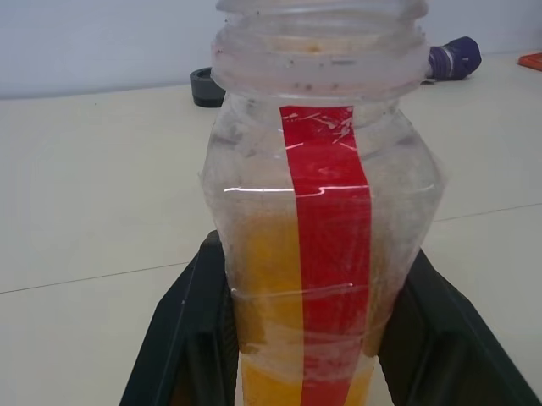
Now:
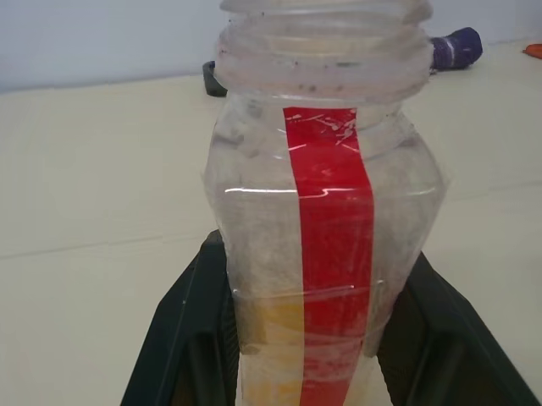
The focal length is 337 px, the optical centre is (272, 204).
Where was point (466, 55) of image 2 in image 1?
[464, 65]
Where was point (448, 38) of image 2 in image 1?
[446, 47]
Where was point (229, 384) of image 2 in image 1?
on the gripper
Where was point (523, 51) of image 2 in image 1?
[519, 62]
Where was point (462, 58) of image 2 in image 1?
[461, 68]
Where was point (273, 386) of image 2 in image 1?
moved
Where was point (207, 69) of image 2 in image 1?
[195, 78]
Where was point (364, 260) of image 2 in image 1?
on the gripper
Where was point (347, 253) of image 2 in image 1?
on the gripper
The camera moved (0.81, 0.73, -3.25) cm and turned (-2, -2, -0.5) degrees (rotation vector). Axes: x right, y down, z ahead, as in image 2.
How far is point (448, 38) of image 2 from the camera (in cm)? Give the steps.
In image 1: (446, 47)
Lens distortion: small
With the camera's turn undone = (446, 47) rotated by (2, 2, 0.5) degrees = (466, 31)
Disparity in x = 466 - 448 = 18 px
Pixels from centre = 466 - 272 = 194 px
Depth = (focal length · move right - pixels from centre · move ahead) / disparity = (337 · 0.81 - 194 · (-3.25)) / 18 = (272.97 - (-630.5)) / 18 = 903.47 / 18 = 50.2 cm
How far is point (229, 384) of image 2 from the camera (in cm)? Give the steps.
In image 1: it moves with the camera, so can't triangulate
Depth ≈ 6.4 cm
